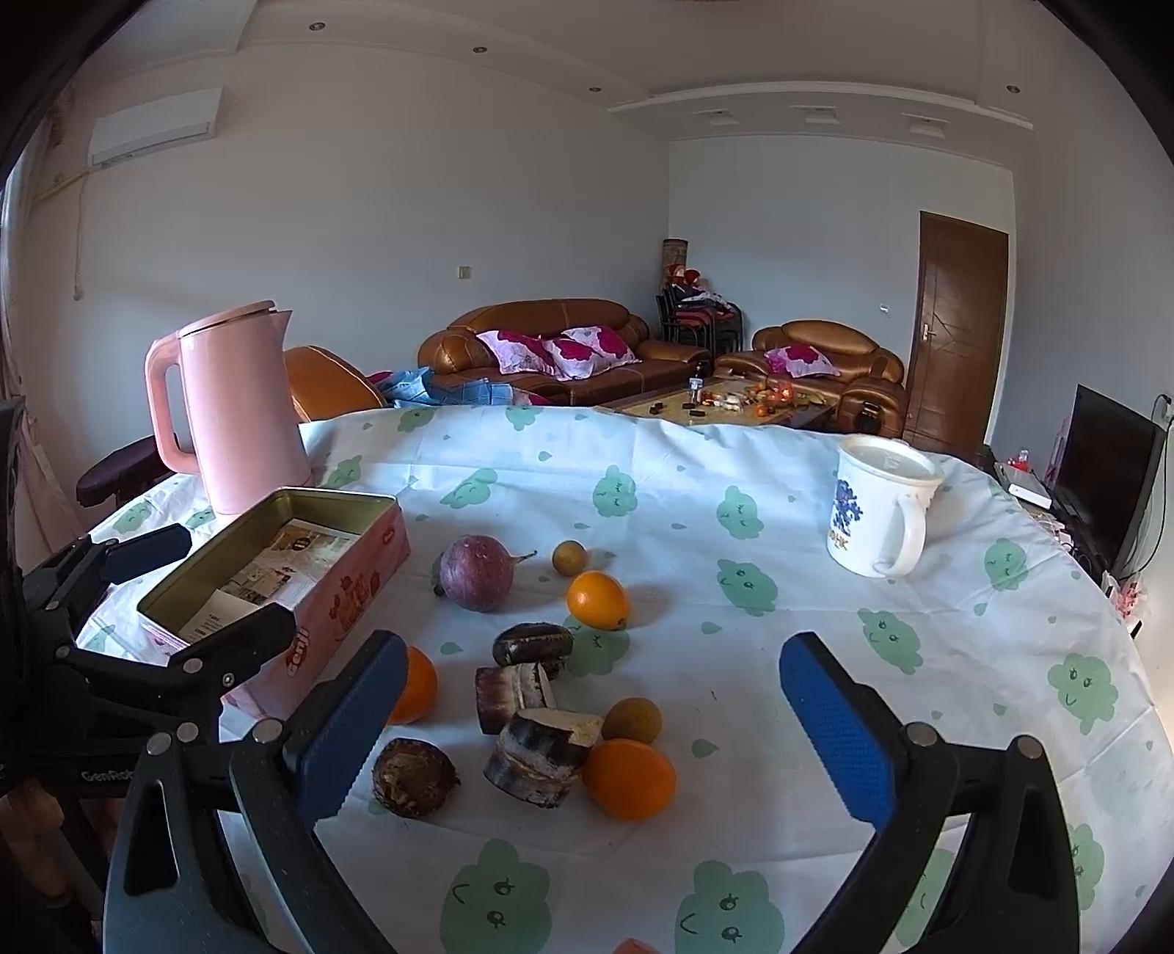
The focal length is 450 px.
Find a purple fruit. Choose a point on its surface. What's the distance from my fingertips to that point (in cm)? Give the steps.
Where the fingertips would meet: at (595, 629), depth ≈ 12.9 cm
Purple fruit: at (475, 568), depth ≈ 27.0 cm
Forward = object depth - fingertip depth = 27.0 - 12.9 = 14.1 cm
Right of the fingertips ≈ -7.3 cm
Down from the fingertips ≈ 0.2 cm
Straight-line distance = √(forward² + right² + down²) = √(14.1² + (-7.3)² + 0.2²) = 15.9 cm
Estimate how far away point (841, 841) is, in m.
0.137
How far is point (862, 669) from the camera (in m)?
0.232
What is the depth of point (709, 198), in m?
3.671
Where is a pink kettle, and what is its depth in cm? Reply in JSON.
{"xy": [242, 419], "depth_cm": 35.6}
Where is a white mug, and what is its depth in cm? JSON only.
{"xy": [886, 481], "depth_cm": 28.0}
